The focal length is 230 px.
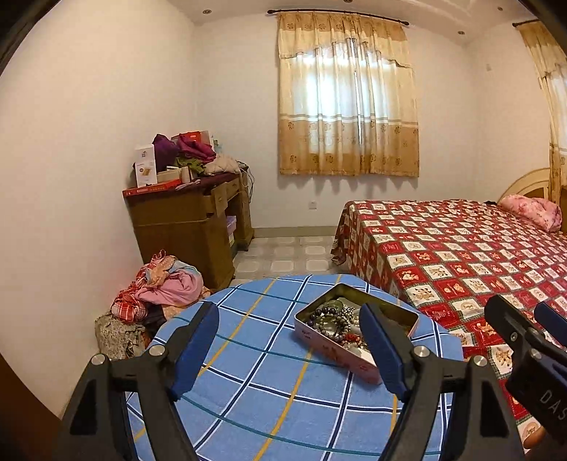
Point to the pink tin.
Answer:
(354,331)

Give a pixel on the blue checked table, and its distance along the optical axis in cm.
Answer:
(249, 395), 27.4 cm

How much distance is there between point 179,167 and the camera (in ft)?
4.393

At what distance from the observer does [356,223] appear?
3.875 feet

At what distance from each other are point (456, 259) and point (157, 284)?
1.402m

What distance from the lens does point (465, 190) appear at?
6.664ft

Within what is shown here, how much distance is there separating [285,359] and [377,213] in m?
1.006

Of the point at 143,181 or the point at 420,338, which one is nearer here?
the point at 420,338

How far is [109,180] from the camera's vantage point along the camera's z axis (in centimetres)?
102.2

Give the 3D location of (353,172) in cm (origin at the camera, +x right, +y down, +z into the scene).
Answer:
(69.5, -58.8, 214.1)

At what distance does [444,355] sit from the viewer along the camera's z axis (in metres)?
0.263

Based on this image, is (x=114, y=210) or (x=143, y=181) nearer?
(x=114, y=210)

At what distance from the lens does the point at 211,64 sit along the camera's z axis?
185.8 centimetres

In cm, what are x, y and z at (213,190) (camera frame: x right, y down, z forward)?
(-39.3, -22.6, 120.6)

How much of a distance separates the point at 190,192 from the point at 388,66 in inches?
89.91

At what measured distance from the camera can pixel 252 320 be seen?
44.4cm

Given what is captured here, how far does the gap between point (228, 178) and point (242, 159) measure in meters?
0.680

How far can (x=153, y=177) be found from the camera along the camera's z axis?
4.019 feet

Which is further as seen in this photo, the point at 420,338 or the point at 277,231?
the point at 277,231
